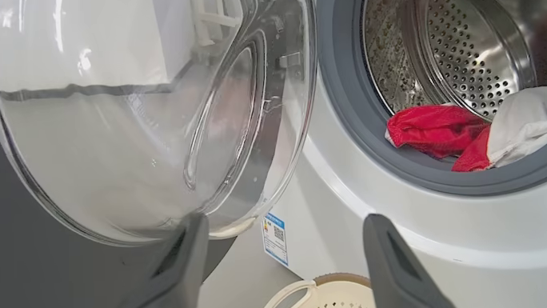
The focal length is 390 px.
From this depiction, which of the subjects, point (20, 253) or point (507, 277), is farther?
point (507, 277)

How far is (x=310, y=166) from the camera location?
22.58 inches

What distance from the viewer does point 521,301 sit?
391 mm

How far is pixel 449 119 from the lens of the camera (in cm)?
49.2

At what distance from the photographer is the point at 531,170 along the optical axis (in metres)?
0.361

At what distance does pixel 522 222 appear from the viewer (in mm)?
384

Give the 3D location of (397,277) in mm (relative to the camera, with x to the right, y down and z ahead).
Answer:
(26, 26, 80)

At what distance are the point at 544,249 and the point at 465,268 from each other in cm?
8.5

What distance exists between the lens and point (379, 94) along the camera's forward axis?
561 millimetres

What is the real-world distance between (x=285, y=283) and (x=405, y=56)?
1.648ft

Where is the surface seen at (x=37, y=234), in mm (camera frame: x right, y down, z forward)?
(-138, 47, 222)

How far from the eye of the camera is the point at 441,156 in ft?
1.617

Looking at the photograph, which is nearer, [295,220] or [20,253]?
[20,253]

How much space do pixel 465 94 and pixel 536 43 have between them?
146 mm

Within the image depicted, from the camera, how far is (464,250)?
17.33 inches

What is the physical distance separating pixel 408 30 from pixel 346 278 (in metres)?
0.506

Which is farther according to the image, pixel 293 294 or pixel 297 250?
pixel 297 250

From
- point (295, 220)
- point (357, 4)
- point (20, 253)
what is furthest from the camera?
point (295, 220)

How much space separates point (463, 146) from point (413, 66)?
1.169 feet

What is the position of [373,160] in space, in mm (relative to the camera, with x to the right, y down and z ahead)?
(128, 9, 509)

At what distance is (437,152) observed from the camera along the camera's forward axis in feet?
1.617

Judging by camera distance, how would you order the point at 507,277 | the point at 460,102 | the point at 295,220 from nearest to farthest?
the point at 507,277, the point at 295,220, the point at 460,102

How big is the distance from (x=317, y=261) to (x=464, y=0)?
0.525 metres
